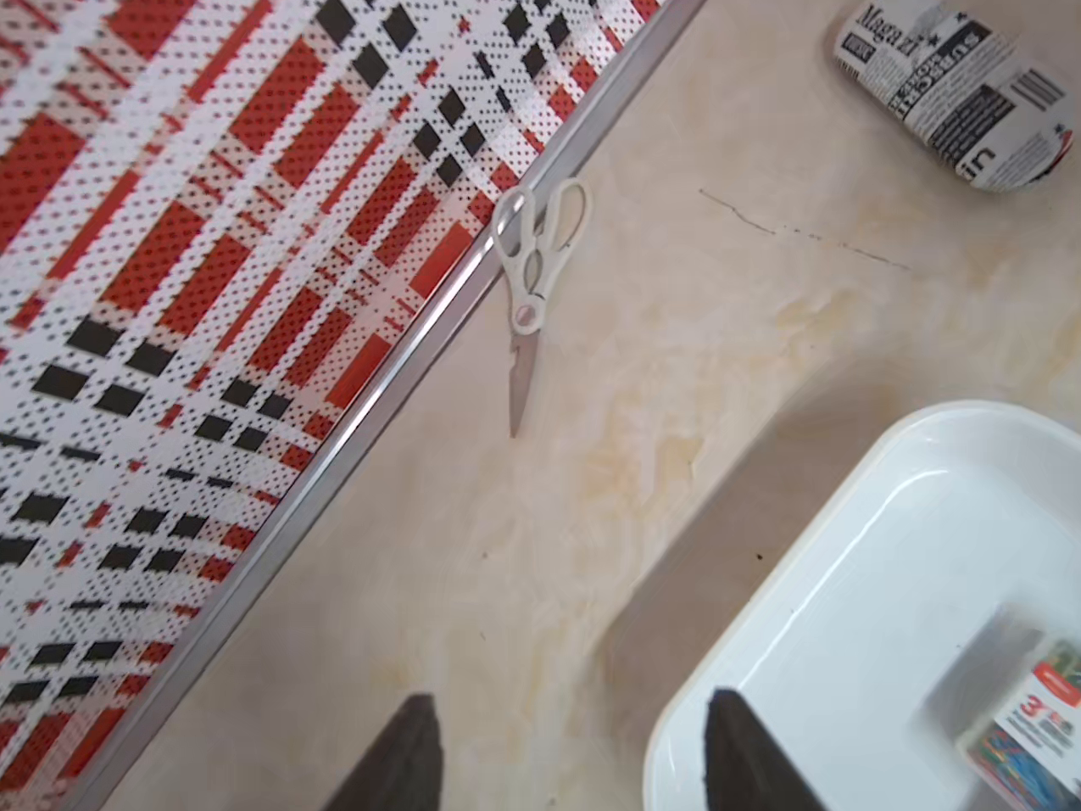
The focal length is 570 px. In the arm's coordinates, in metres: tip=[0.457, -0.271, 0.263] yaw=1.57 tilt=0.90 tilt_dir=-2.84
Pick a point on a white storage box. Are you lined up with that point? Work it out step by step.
White storage box: pixel (986, 512)
Spot straight below the gripper: (718, 669)
Error right in the picture ~ 0.133 m
Error up in the picture ~ 0.066 m
Picture right, in the arm's axes = (cos(yaw), sin(yaw)) = (cos(1.57), sin(1.57)) = (0.001, 1.000)
Picture up, in the arm's axes = (-sin(yaw), cos(yaw)) = (-1.000, 0.001)
Move = error right * picture right + error up * picture up = 0.133 * (0.001, 1.000) + 0.066 * (-1.000, 0.001) = (-0.066, 0.133) m
Target = tip + move = (0.457, -0.271) + (-0.066, 0.133) = (0.391, -0.138) m
Distance to move = sqrt((-0.066)**2 + 0.133**2) = 0.148 m
Lined up (within 0.02 m)? 0.148 >= 0.02, so no
